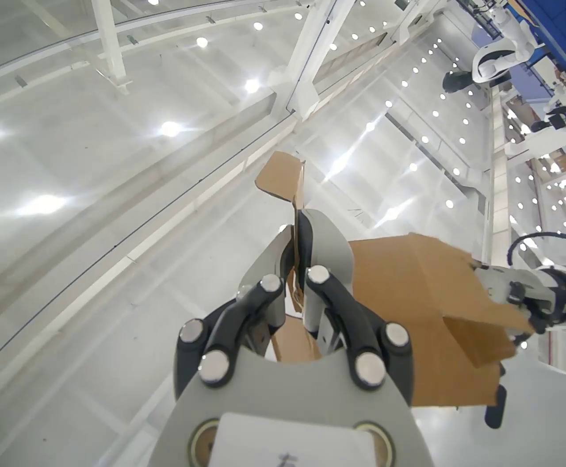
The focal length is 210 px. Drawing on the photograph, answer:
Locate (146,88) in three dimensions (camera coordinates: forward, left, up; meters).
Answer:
(3.883, 2.759, 2.549)

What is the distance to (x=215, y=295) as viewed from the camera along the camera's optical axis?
3.75 meters

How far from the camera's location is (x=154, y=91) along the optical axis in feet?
12.93

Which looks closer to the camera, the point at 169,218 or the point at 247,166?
the point at 169,218

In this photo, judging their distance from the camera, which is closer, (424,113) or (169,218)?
(169,218)

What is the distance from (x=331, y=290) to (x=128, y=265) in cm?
427.7

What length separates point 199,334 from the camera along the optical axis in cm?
6.9

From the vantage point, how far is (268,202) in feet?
14.89

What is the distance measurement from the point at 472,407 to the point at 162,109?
5.18 metres

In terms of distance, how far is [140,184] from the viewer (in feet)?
12.04

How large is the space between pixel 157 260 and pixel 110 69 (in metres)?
3.23

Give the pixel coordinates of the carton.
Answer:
(398, 283)

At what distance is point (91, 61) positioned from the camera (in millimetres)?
3110

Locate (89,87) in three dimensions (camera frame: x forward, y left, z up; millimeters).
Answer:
(3405, 3555, 2356)

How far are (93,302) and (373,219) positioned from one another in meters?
5.61

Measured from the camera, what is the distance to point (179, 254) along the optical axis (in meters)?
3.81

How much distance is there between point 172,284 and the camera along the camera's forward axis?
3.62 meters

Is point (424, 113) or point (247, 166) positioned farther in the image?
point (424, 113)
